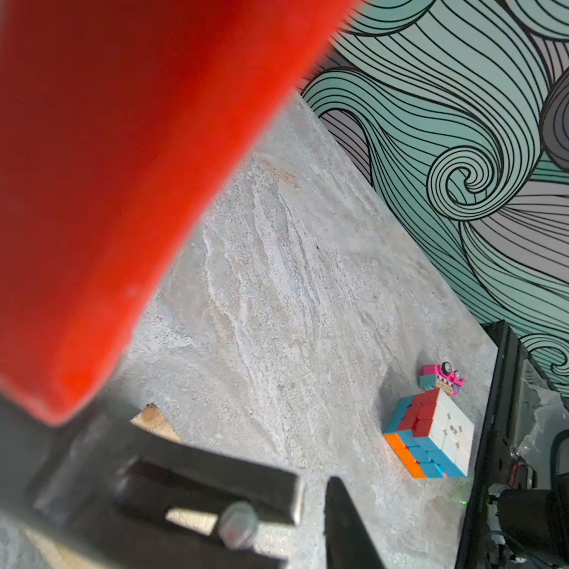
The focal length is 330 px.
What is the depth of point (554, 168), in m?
0.443
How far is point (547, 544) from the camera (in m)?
0.315
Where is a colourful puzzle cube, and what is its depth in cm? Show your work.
Pixel: (430, 432)
Edges: (402, 462), (464, 414)
Apparent size = √((464 − 402)² + (462 − 414)²) = 78 px
Physical size ≈ 7.5 cm
Depth = focal length × physical size / apparent size = 330 × 7.5 / 78 = 31.7 cm
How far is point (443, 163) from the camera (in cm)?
50.3
